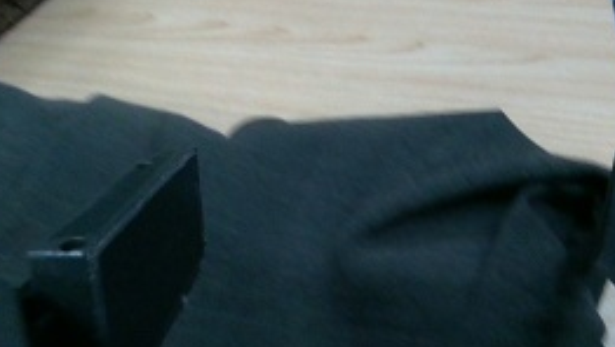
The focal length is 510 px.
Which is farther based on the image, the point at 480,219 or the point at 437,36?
the point at 437,36

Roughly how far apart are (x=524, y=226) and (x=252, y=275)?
0.078 m

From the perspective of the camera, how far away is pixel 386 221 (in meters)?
0.138

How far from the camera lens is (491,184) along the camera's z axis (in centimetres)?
12.8

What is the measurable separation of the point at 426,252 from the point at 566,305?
35 millimetres

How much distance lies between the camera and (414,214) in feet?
0.445

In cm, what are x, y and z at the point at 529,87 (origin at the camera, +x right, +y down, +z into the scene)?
(11.2, -4.3, 24.7)

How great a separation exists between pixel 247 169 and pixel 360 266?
2.30 inches

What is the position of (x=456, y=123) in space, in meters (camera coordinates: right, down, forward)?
(0.052, -0.018, 0.173)

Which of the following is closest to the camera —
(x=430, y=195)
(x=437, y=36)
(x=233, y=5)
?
(x=430, y=195)

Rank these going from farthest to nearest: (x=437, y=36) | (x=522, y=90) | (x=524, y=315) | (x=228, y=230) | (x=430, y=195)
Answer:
(x=437, y=36) → (x=522, y=90) → (x=228, y=230) → (x=430, y=195) → (x=524, y=315)

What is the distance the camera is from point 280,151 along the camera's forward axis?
177 mm

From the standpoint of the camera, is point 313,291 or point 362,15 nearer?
point 313,291

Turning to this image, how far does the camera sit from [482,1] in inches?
11.90

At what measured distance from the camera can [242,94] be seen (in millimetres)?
264

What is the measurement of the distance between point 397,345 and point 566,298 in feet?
0.134

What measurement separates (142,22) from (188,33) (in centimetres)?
3.6

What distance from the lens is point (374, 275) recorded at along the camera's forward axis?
130 mm

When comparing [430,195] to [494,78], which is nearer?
[430,195]

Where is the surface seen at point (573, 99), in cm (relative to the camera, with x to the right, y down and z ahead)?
(13.1, -3.6, 23.8)

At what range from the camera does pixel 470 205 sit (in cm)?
13.3

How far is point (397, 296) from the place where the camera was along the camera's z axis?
0.126 meters

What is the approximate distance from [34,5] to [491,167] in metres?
0.322
